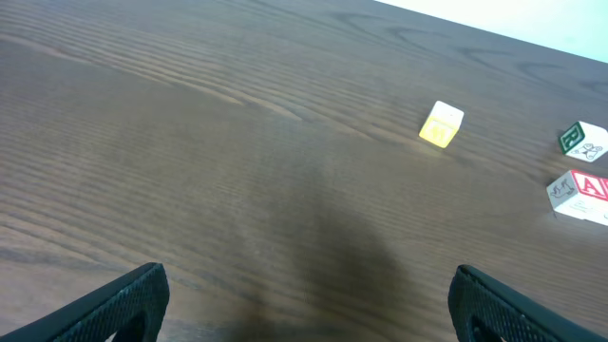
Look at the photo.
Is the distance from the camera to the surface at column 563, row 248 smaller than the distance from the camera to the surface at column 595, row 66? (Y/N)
Y
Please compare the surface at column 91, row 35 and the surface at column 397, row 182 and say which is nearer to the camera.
the surface at column 397, row 182
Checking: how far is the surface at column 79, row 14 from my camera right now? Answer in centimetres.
36.2 cm
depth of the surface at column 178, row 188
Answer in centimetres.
24.0 cm
